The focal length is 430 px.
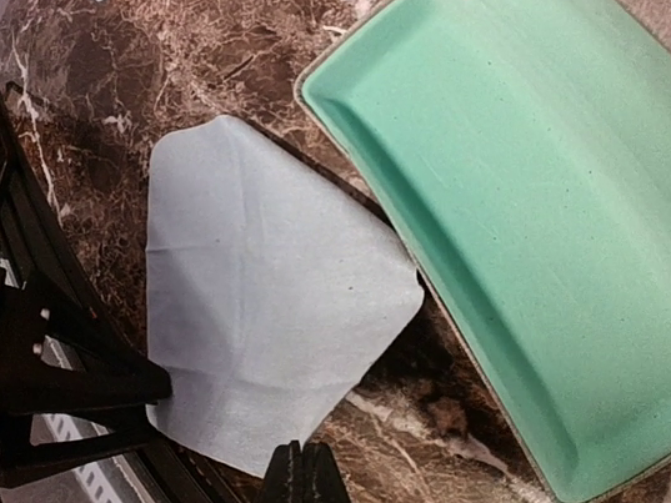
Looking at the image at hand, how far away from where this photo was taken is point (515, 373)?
0.375ft

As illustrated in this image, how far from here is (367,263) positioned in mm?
137

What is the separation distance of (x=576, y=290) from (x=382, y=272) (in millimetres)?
60

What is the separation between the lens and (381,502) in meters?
0.136

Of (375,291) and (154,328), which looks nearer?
(375,291)

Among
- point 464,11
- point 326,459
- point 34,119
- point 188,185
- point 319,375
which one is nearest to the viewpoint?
point 326,459

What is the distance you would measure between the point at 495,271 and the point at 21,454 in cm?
19.5

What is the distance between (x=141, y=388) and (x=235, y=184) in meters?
0.096

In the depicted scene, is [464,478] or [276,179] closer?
[464,478]

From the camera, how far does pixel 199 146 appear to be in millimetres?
178

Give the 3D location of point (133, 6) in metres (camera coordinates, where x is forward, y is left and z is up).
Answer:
(0.213, 0.122, 0.151)

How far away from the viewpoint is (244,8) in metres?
0.171

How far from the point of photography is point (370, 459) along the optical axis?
0.139 meters

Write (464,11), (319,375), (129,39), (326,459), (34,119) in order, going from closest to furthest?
(326,459) → (464,11) → (319,375) → (129,39) → (34,119)

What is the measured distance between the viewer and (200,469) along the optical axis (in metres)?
0.176

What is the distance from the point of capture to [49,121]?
25.4 cm

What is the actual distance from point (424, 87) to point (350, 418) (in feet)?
0.378

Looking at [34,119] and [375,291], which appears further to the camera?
[34,119]

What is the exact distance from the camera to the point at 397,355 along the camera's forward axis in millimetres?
137

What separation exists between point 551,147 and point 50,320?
0.201 metres

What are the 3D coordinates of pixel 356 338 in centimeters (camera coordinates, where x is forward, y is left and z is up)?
(14.1, -0.7, -2.9)

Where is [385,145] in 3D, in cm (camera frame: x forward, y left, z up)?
(13.8, -1.7, 3.5)

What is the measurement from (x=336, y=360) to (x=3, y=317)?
5.02 inches
